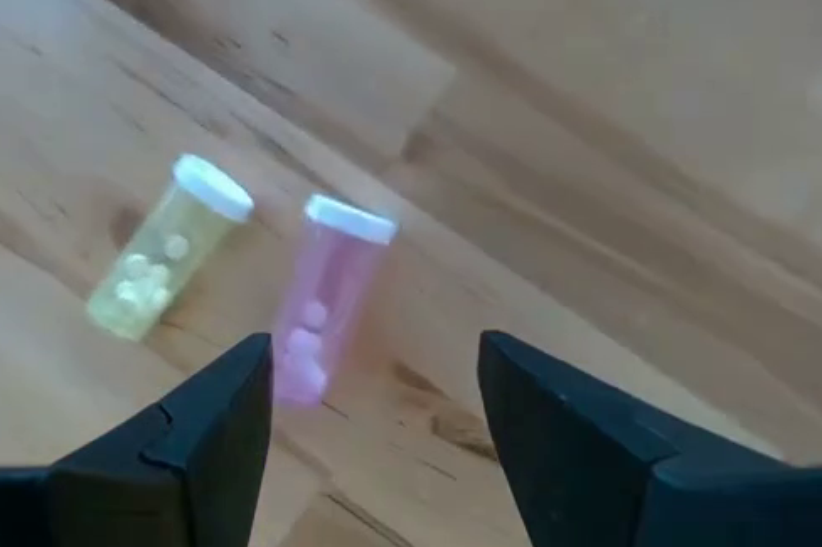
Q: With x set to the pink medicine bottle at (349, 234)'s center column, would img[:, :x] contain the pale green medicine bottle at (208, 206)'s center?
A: yes
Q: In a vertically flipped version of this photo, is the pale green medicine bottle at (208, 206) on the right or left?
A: left
